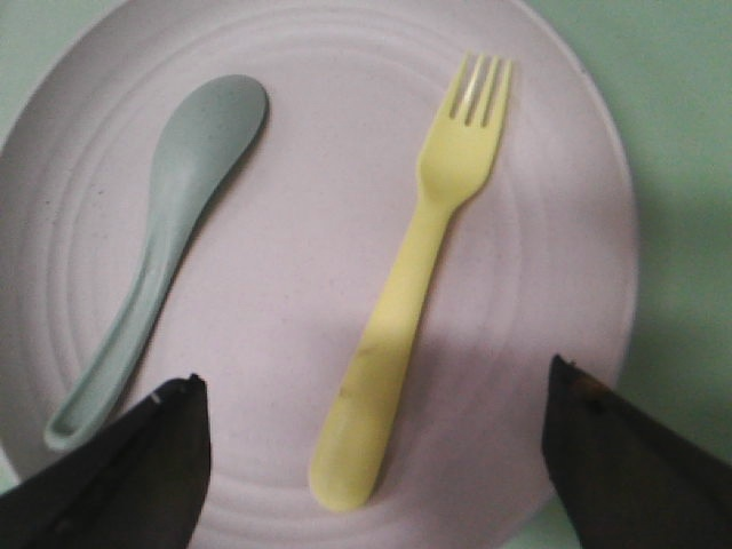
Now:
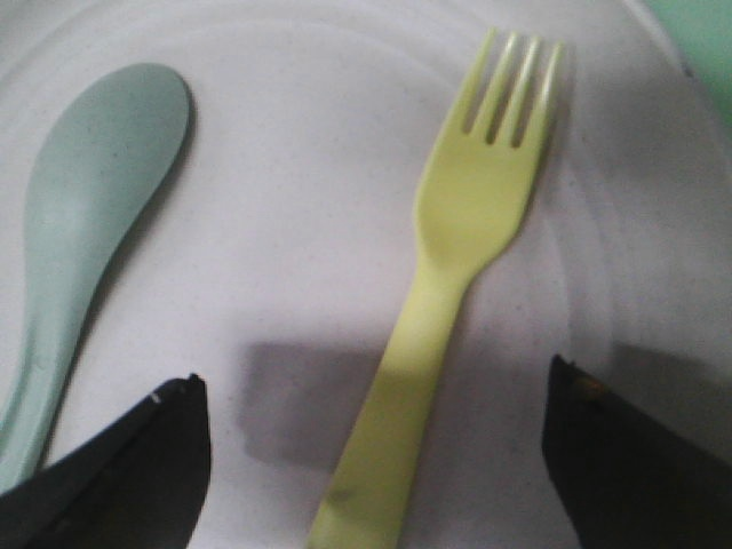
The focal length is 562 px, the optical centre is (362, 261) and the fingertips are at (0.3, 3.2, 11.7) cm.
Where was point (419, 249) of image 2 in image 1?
[419, 192]
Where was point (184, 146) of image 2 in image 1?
[261, 128]
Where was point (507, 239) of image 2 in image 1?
[478, 187]
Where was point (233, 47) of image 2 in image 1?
[297, 65]
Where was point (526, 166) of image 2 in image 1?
[491, 139]
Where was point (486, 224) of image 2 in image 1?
[464, 174]
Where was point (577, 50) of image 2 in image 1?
[522, 66]
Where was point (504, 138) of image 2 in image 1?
[477, 121]
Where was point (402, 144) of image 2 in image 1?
[409, 127]
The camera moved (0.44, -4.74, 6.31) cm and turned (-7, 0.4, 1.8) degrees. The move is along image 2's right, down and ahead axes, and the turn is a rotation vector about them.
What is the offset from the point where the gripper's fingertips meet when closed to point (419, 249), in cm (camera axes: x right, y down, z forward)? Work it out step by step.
In image 1: (419, 192)
Lens distortion: small
Without the rotation = (419, 192) rotated by (7, -0.4, -1.8) degrees = (413, 119)
Parallax in y = 119 − 249 = -130 px
Pixels from centre = 119 − 261 = -142 px
Depth = (focal length × move down − pixels from centre × move ahead) / parallax = (562 × (-4.74) − (-142) × 6.31) / (-130) = (-2663.88 − (-896.02)) / (-130) = -1767.86 / (-130) = 13.6 cm
Right of the camera = (x − centre x) × depth / focal length = (419 − 362) × 13.6 / 562 = 1.4 cm
Down from the camera = (y − centre y) × depth / focal length = (249 − 261) × 13.6 / 562 = -0.3 cm
From the fingertips = (right, down, depth) − fingertips = (1.4, -0.3, 13.6) − (0.3, 3.2, 11.7) = (1.1, -3.5, 1.9) cm
Between the fingers? no
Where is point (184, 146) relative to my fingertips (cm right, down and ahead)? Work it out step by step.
In image 1: (261, 128)
Lens distortion: small
Without the rotation = (261, 128) rotated by (7, -0.4, -1.8) degrees = (248, 56)
Parallax in y = 56 − 146 = -90 px
Pixels from centre = 56 − 261 = -205 px
Depth = (focal length × move down − pixels from centre × move ahead) / parallax = (562 × (-4.74) − (-205) × 6.31) / (-90) = (-2663.88 − (-1293.55)) / (-90) = -1370.33 / (-90) = 15.2 cm
Right of the camera = (x − centre x) × depth / focal length = (184 − 362) × 15.2 / 562 = -4.8 cm
Down from the camera = (y − centre y) × depth / focal length = (146 − 261) × 15.2 / 562 = -3.1 cm
From the fingertips = (right, down, depth) − fingertips = (-4.8, -3.1, 15.2) − (0.3, 3.2, 11.7) = (-5.1, -6.3, 3.5) cm
Between the fingers? no
